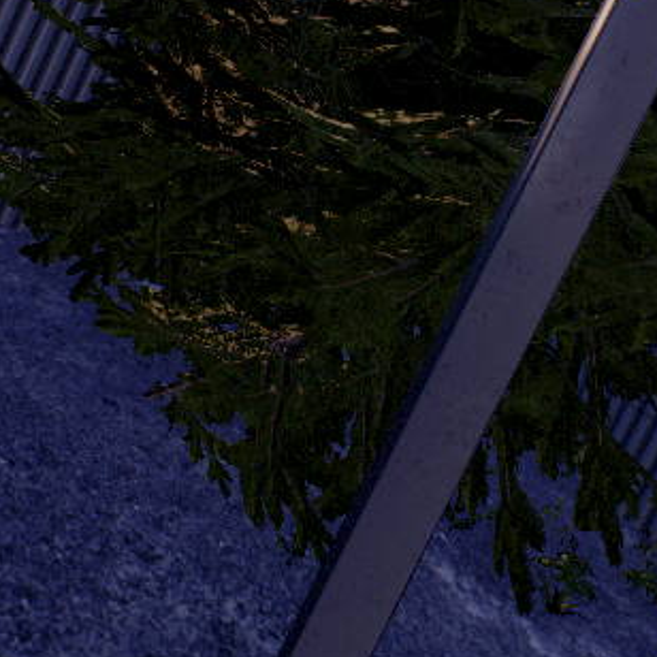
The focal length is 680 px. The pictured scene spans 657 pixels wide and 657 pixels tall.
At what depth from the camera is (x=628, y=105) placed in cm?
154

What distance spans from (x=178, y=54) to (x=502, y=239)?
272 cm

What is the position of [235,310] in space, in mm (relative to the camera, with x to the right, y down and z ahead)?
(-525, -130, 3873)

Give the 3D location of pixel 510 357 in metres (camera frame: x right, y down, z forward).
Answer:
(0.43, 0.05, 1.68)

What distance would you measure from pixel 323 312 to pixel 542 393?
1.59m

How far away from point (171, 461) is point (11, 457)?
36.4 inches

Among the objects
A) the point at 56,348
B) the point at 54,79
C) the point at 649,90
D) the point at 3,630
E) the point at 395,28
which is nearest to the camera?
the point at 649,90

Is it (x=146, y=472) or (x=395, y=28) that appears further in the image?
(x=395, y=28)

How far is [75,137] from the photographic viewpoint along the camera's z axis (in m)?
4.42

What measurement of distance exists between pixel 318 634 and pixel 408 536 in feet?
1.10

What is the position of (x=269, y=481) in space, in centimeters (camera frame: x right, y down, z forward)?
(-24, 59, 296)

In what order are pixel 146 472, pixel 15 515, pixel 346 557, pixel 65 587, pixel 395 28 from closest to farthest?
pixel 346 557 → pixel 65 587 → pixel 15 515 → pixel 146 472 → pixel 395 28

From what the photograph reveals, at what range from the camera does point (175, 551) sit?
11.0 ft

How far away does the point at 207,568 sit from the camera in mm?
3373

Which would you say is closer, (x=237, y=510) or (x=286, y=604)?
(x=286, y=604)

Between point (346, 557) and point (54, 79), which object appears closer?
point (346, 557)

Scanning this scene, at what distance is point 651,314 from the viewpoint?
3475 mm

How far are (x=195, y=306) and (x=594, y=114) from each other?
262cm

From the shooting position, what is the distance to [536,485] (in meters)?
6.90

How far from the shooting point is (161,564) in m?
3.23

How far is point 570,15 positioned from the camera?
4.02 meters

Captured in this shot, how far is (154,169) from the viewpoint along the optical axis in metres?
4.71

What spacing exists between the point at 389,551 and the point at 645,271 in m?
3.01
